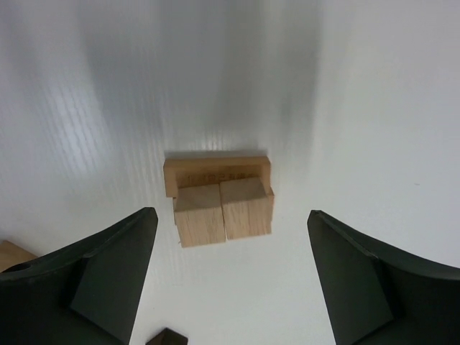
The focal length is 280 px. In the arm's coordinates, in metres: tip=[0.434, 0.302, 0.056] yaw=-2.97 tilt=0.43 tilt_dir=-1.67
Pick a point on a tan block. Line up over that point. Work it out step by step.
Tan block: pixel (198, 217)
Spot straight below the gripper: (221, 172)
Offset right in the image ~ -0.017 m
Offset up in the image ~ -0.016 m
Image right, in the arm's axes = (cos(yaw), sin(yaw)) = (cos(-2.97), sin(-2.97)) = (-0.985, -0.171)
Image up, in the arm's axes = (-sin(yaw), cos(yaw)) = (0.171, -0.985)
Move = offset right * image right + offset up * image up = -0.017 * (-0.985, -0.171) + (-0.016) * (0.171, -0.985) = (0.014, 0.019) m
Goal = tip + move = (0.434, 0.302) + (0.014, 0.019) = (0.448, 0.321) m
Length of the move = sqrt(0.014**2 + 0.019**2) = 0.024 m
Lined up before the move (within 0.02 m)? 0.024 >= 0.02, so no
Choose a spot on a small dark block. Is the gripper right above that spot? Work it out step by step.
Small dark block: pixel (169, 334)
Spot straight below the gripper: (221, 172)
Offset right in the image ~ -0.056 m
Offset up in the image ~ -0.184 m
Image right, in the arm's axes = (cos(yaw), sin(yaw)) = (cos(-2.97), sin(-2.97)) = (-0.985, -0.171)
Image up, in the arm's axes = (-sin(yaw), cos(yaw)) = (0.171, -0.985)
Move = offset right * image right + offset up * image up = -0.056 * (-0.985, -0.171) + (-0.184) * (0.171, -0.985) = (0.024, 0.191) m
Goal = tip + move = (0.434, 0.302) + (0.024, 0.191) = (0.458, 0.493) m
Length of the move = sqrt(0.024**2 + 0.191**2) = 0.193 m
Lined up (within 0.02 m)? 0.193 >= 0.02, so no
